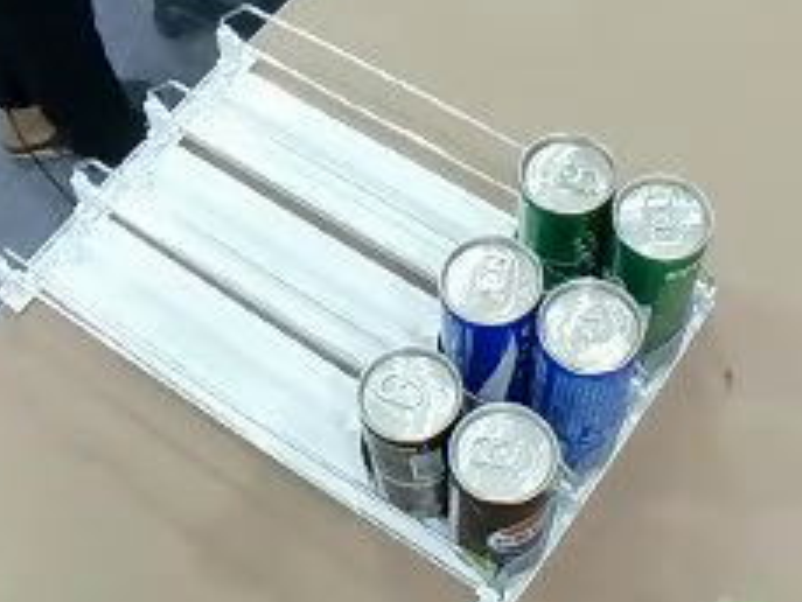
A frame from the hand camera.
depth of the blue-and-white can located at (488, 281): 24.2 inches
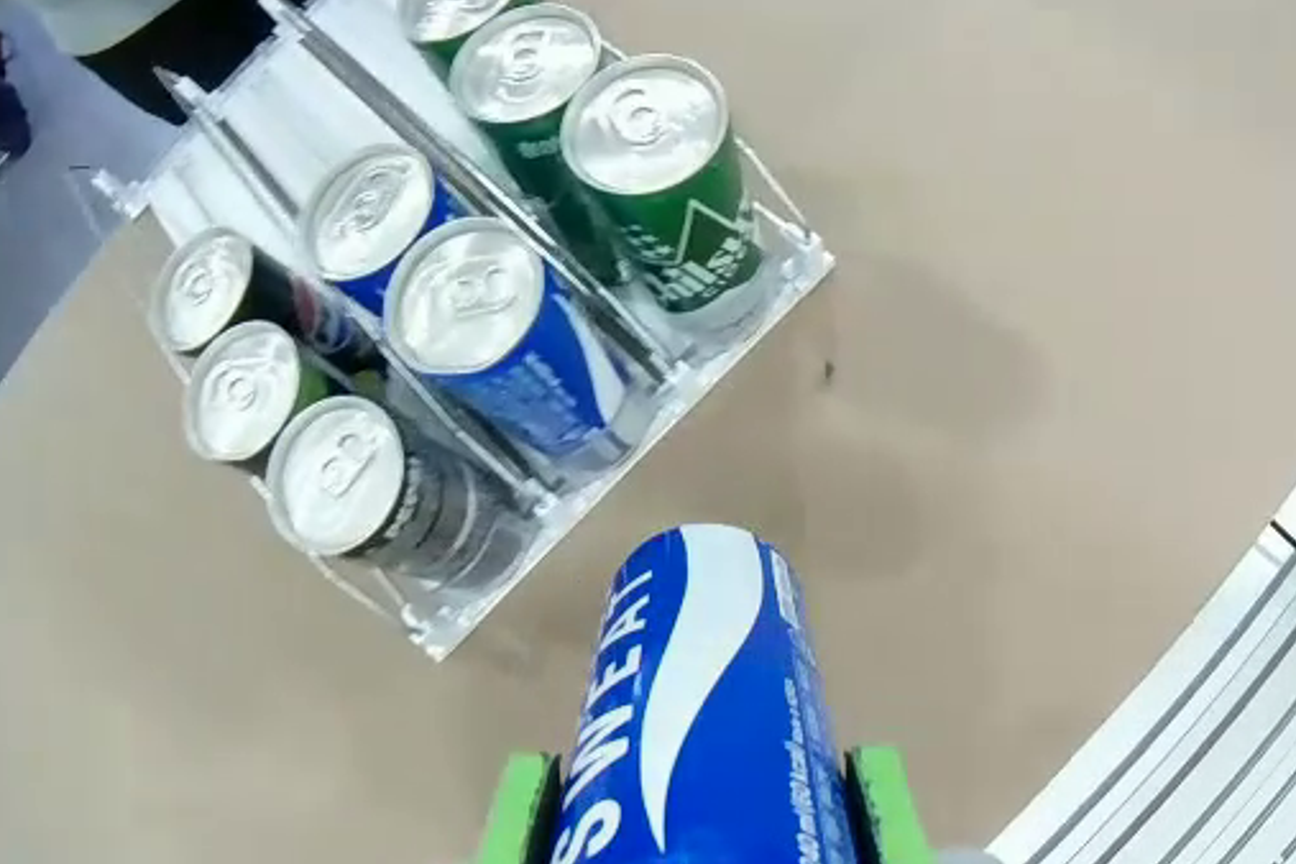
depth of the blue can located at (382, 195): 11.1 inches
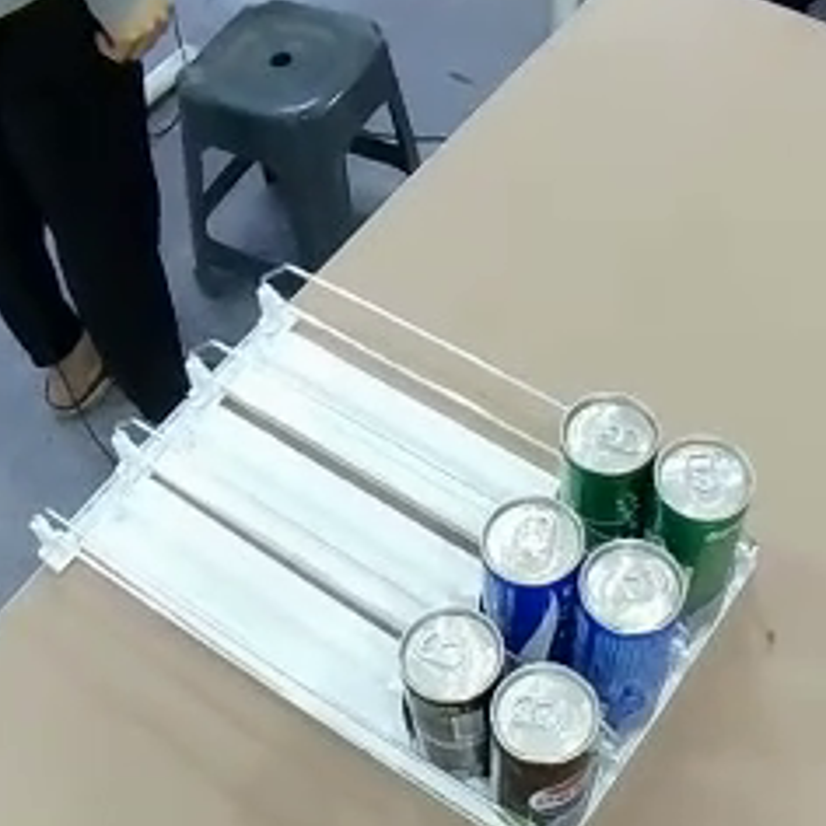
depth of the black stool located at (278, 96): 67.7 inches
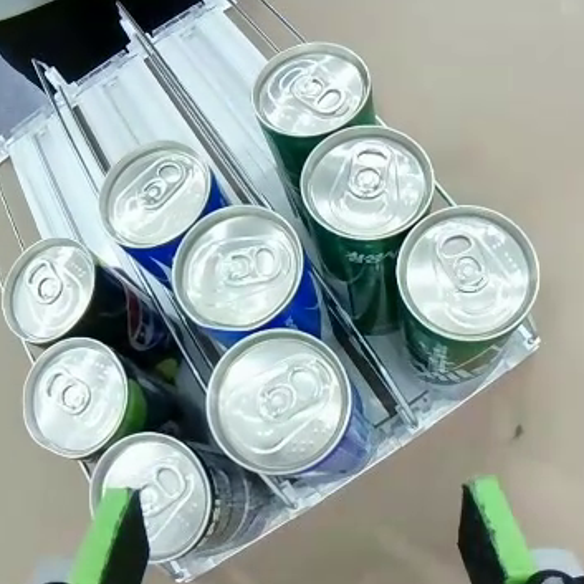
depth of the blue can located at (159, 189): 9.5 inches
